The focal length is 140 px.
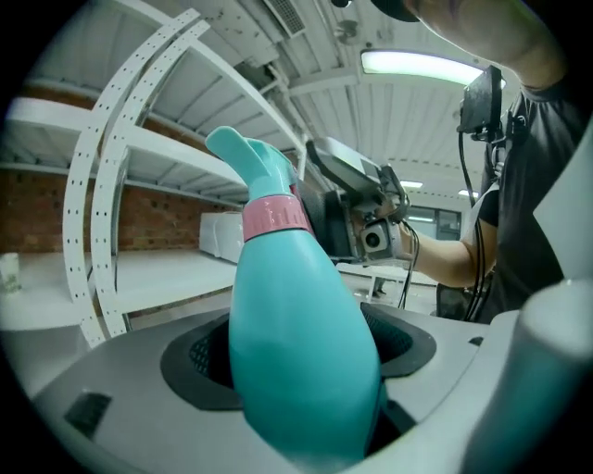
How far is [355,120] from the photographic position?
160.8cm

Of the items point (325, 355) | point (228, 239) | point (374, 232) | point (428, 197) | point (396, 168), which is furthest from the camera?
point (428, 197)

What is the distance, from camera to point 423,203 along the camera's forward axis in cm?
329.6

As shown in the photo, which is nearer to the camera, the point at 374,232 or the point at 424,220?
the point at 374,232

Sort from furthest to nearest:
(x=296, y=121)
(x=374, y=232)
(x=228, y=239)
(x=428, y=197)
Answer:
(x=428, y=197)
(x=296, y=121)
(x=228, y=239)
(x=374, y=232)

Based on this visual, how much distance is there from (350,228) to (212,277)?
0.526m

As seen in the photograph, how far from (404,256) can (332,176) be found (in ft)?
0.455

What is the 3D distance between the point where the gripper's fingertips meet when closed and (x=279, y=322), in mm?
56

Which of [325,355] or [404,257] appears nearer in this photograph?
[325,355]

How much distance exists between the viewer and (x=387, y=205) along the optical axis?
6.10 inches

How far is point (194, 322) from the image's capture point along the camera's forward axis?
61mm

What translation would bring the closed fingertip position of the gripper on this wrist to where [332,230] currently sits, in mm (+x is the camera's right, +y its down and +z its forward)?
(32, -62, 71)

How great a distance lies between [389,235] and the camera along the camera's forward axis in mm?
148

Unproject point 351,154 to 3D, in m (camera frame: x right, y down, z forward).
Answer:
(0.043, -0.072, 0.108)

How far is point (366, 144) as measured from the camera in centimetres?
210.3

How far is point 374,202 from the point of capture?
0.500ft

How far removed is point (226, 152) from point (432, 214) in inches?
205.31

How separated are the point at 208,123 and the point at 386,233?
1157 mm

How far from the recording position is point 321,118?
66.33 inches

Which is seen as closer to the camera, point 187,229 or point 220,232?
point 220,232

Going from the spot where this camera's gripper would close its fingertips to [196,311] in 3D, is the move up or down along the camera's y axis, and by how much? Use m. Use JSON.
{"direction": "down", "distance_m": 0.483}

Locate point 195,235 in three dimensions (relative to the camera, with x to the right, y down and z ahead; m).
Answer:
(-0.841, -0.010, 0.952)

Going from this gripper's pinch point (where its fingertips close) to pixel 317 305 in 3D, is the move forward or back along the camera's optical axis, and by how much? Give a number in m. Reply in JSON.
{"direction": "back", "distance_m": 0.046}

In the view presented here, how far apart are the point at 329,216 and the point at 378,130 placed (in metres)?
2.463

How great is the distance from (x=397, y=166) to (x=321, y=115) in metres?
1.897

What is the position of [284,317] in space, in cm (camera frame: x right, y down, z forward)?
(-0.8, 3.8, 6.0)

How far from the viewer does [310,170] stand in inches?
107.95
